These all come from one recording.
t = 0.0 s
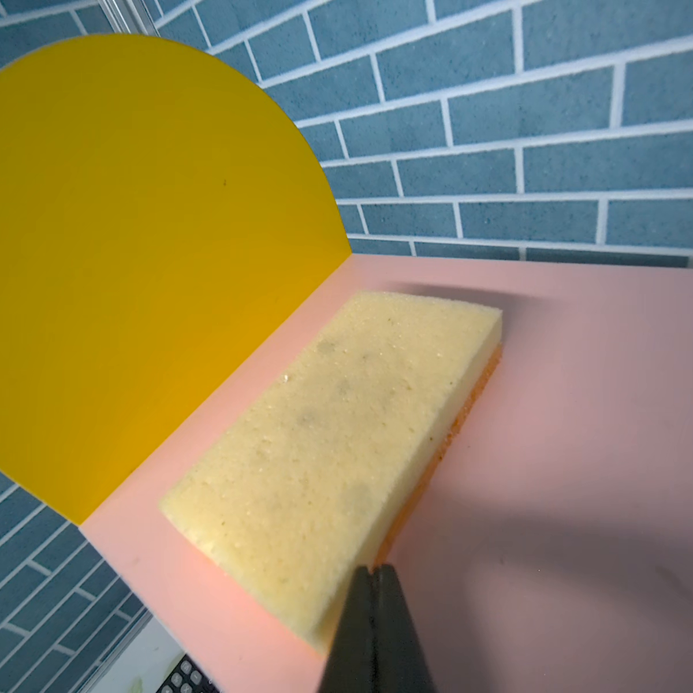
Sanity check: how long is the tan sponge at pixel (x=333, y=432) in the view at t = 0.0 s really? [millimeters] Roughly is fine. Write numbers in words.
One hundred fifteen millimetres
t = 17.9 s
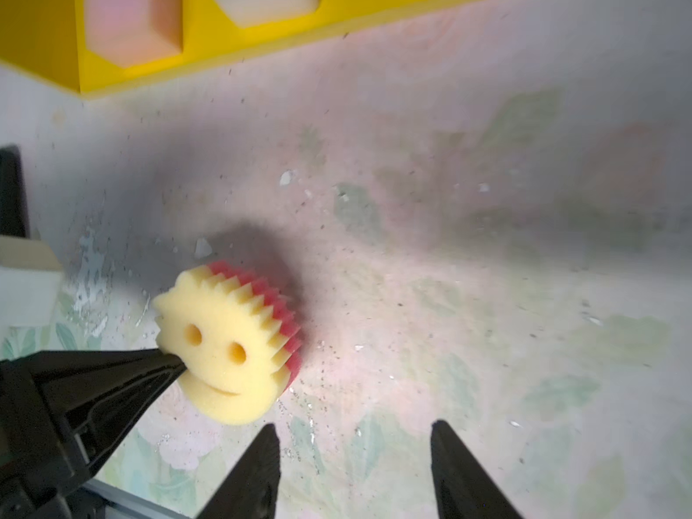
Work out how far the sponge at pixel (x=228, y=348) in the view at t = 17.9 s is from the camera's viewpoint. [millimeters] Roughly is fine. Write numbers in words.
One hundred ninety-two millimetres
